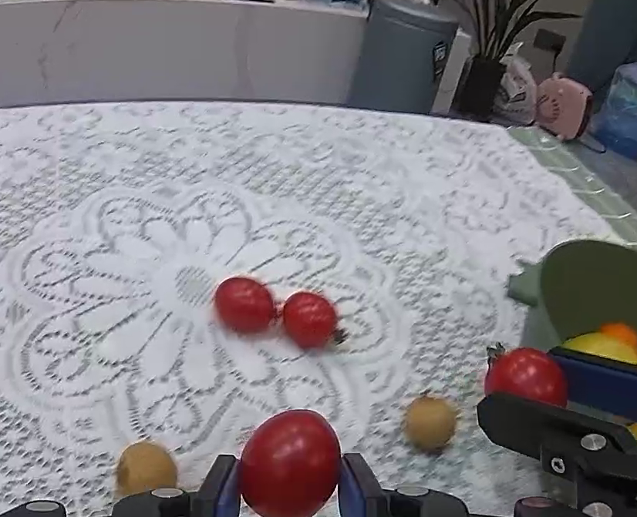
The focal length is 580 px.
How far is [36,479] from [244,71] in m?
1.53

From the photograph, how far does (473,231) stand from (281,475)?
0.38m

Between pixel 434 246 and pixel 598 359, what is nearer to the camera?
pixel 598 359

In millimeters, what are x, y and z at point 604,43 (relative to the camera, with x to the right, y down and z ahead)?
(1298, -1017, 2279)

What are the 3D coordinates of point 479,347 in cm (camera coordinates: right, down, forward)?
(10.3, 5.5, 35.6)

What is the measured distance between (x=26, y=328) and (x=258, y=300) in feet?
0.43

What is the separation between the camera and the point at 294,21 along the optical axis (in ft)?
5.13

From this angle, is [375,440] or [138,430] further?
[375,440]

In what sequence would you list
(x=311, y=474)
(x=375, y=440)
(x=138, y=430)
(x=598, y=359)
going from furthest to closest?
(x=375, y=440)
(x=138, y=430)
(x=598, y=359)
(x=311, y=474)

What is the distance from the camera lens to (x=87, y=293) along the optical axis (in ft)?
1.04

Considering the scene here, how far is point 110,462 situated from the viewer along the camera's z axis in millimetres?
235

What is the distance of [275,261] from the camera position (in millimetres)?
381

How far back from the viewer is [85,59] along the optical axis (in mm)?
1410

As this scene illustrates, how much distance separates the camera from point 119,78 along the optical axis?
1.48 metres

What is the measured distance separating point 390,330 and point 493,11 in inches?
75.52

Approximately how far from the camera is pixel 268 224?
416 millimetres

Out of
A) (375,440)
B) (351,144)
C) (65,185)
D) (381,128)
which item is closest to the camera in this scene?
(375,440)

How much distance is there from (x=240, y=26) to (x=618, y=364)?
61.05 inches

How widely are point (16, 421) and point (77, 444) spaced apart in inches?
1.33

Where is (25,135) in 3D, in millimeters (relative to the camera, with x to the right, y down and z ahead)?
(-258, -116, 459)

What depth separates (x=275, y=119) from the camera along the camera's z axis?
572 mm

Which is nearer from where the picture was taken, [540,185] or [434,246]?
[434,246]

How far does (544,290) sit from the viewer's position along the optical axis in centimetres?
30.1
